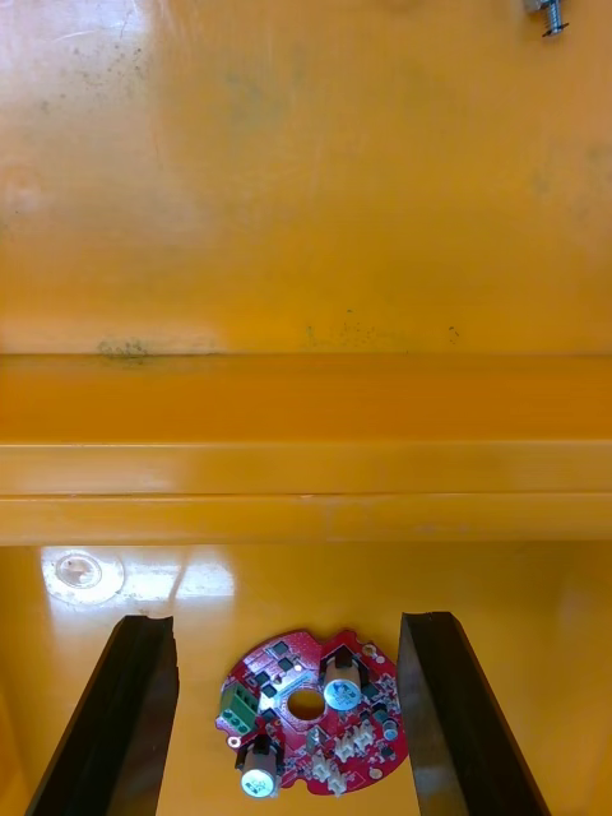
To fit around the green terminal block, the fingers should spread 1.9 centimetres.
